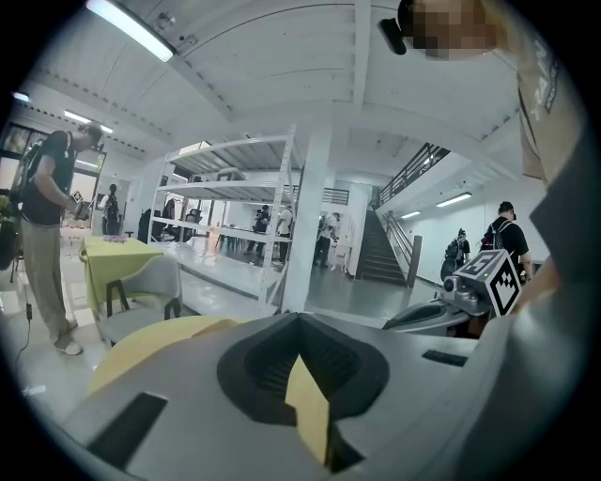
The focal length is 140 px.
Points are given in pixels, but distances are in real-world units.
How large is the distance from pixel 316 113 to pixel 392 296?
10.221 ft

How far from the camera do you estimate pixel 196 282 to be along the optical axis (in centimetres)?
176.7

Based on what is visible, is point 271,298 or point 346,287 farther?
point 346,287

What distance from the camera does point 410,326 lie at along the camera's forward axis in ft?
0.42

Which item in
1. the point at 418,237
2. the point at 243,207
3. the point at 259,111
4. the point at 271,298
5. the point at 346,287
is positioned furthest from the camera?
the point at 243,207

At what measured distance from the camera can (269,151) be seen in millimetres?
1269

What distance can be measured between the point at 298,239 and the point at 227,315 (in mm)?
1078

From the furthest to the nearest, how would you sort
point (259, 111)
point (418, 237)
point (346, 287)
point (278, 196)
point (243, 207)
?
point (243, 207)
point (418, 237)
point (346, 287)
point (259, 111)
point (278, 196)

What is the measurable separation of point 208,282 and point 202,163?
172.2 cm

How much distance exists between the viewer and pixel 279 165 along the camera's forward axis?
1.57m

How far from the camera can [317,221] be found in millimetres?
1517

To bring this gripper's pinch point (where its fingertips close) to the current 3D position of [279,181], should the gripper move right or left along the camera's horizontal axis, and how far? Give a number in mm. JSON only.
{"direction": "left", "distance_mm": 166}

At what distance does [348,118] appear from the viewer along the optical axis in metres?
1.43

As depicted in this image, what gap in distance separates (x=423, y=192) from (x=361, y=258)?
7.869 feet

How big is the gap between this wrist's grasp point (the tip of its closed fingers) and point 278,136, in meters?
1.31

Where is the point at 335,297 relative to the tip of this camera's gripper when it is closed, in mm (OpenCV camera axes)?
(503, 798, 1824)

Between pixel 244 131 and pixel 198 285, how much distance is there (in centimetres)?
245.9

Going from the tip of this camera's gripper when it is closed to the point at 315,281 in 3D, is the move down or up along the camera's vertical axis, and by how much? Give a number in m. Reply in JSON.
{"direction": "down", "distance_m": 0.748}

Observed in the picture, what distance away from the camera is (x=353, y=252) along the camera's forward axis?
3.50 m

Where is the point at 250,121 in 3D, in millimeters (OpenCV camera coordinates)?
(-761, -1780, 1716)

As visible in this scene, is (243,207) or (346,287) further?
(243,207)

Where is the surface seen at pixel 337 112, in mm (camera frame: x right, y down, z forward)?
(474, -1622, 1420)

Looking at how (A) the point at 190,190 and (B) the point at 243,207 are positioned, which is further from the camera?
(B) the point at 243,207

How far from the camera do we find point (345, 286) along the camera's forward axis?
252.0 cm

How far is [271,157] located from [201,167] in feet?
4.03

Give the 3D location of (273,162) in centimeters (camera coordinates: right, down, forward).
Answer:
(-30.7, -88.3, 149.4)

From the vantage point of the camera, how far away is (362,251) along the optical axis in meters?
3.24
